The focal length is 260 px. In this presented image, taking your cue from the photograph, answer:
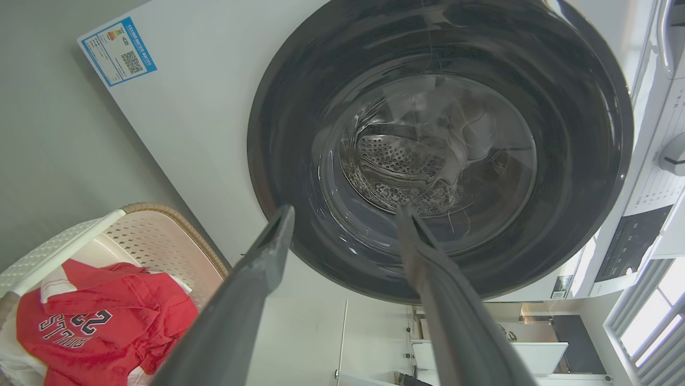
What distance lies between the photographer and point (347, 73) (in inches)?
12.12

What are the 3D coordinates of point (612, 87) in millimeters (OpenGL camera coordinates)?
(258, 112, -237)

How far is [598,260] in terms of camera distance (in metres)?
0.413

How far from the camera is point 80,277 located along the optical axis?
0.315m

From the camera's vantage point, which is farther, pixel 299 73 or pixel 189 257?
pixel 189 257

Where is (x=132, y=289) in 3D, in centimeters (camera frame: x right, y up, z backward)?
(-29.5, -11.9, -35.6)

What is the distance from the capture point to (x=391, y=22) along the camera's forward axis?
25.8cm

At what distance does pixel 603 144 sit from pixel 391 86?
24.0 cm

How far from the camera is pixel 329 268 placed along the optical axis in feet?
1.598

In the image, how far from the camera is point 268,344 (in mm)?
755

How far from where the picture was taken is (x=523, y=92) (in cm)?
27.7

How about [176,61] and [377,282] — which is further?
[377,282]

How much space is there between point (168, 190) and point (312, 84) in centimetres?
38.4

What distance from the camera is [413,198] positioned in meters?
0.446

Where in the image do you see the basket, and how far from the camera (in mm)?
(161, 235), 393 mm

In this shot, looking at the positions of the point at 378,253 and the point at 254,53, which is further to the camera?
the point at 378,253

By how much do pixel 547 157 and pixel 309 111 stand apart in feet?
0.985

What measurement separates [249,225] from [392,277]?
28.9 centimetres
